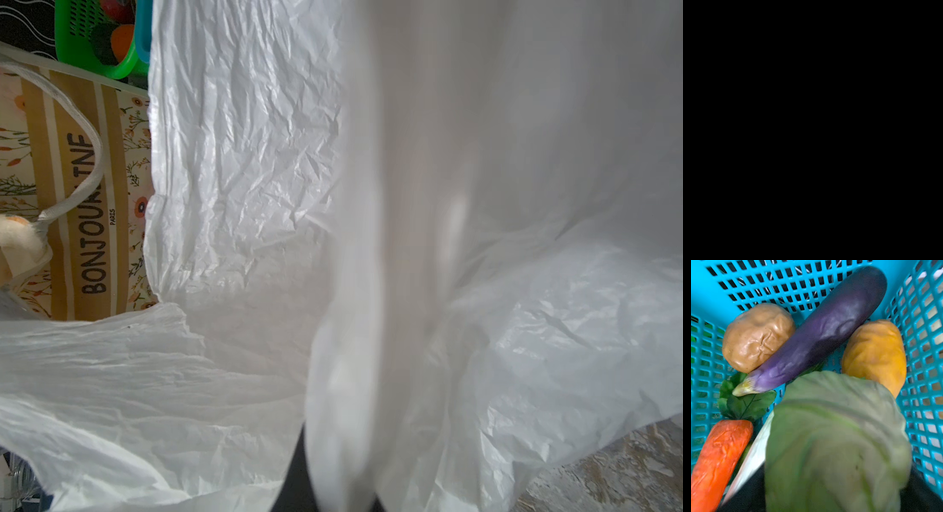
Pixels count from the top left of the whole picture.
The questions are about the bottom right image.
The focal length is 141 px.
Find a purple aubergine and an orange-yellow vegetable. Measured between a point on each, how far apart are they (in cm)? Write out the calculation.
Purple aubergine: at (818, 336), depth ≈ 14.2 cm
Orange-yellow vegetable: at (875, 353), depth ≈ 12.7 cm
Gap in the image plane ≈ 5.6 cm
Depth gap = 14.2 - 12.7 = 1.5 cm
Total distance = √(gap in the image plane² + depth gap²) = √(5.6² + 1.5²) = 5.8 cm
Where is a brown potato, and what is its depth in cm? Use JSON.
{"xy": [757, 333], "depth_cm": 15.0}
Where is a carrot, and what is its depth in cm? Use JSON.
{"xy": [718, 460], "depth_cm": 12.7}
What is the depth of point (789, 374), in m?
0.15
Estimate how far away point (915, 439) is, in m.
0.15
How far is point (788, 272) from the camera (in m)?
0.15
